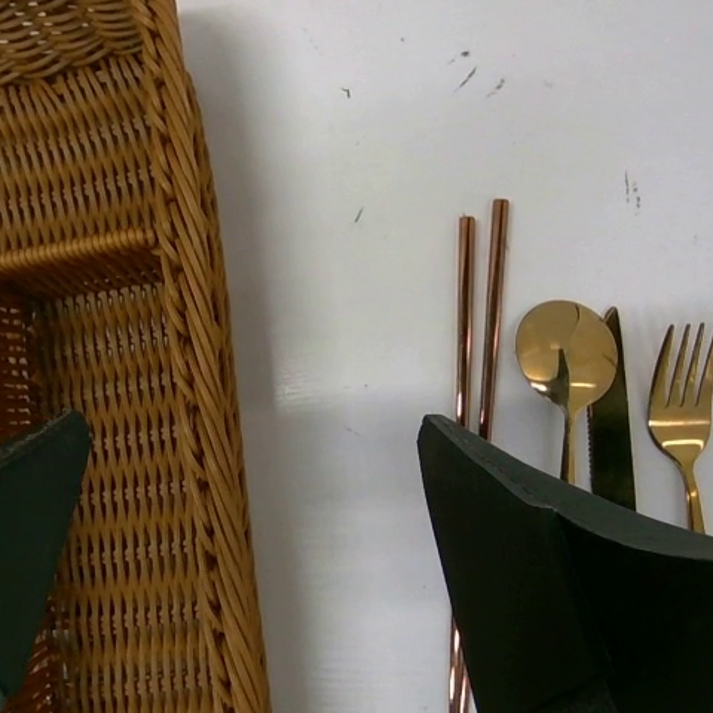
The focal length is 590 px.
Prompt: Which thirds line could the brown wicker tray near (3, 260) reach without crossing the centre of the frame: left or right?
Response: Left.

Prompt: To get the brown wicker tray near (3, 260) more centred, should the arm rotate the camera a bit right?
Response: No.

